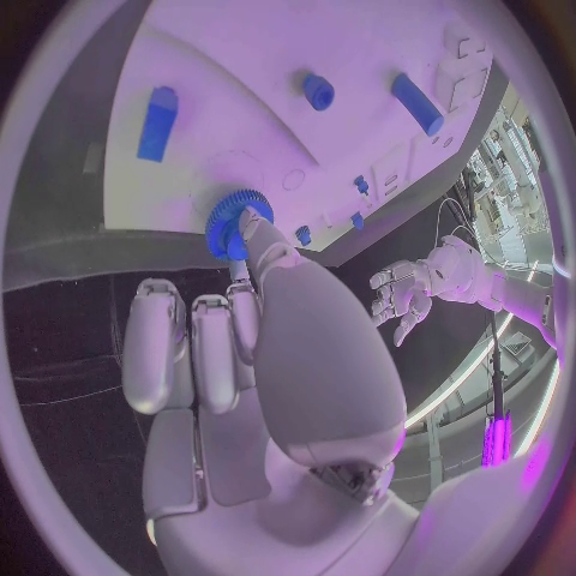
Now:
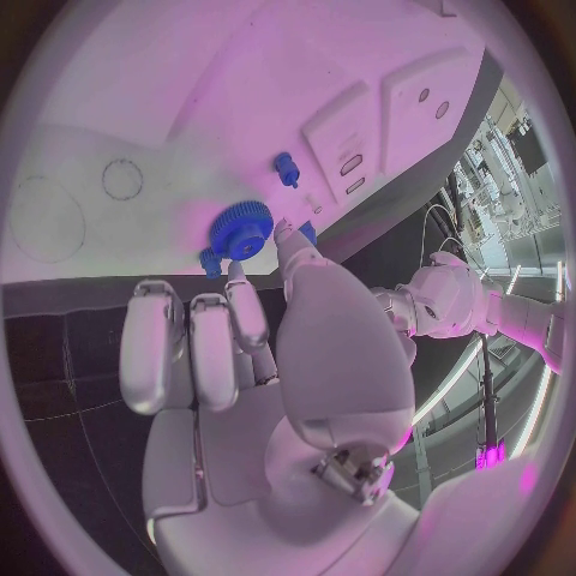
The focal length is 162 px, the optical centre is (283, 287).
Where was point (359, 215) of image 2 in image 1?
[389, 207]
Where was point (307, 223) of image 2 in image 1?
[357, 213]
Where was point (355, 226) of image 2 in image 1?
[385, 215]
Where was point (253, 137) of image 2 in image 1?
[352, 169]
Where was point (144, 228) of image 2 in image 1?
[283, 207]
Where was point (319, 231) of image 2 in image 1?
[364, 217]
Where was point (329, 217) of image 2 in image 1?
[372, 209]
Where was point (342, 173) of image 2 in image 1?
[385, 184]
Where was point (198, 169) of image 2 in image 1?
[325, 181]
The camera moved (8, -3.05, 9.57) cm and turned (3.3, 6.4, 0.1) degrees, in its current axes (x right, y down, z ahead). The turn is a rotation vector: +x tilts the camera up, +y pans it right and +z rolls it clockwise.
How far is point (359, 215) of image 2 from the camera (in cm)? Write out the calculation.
In image 1: (389, 207)
Lens distortion: too large to triangulate
Estimated depth ≈ 26.9 cm
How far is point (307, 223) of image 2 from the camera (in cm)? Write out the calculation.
In image 1: (357, 213)
Lens distortion: too large to triangulate
Estimated depth ≈ 20.5 cm
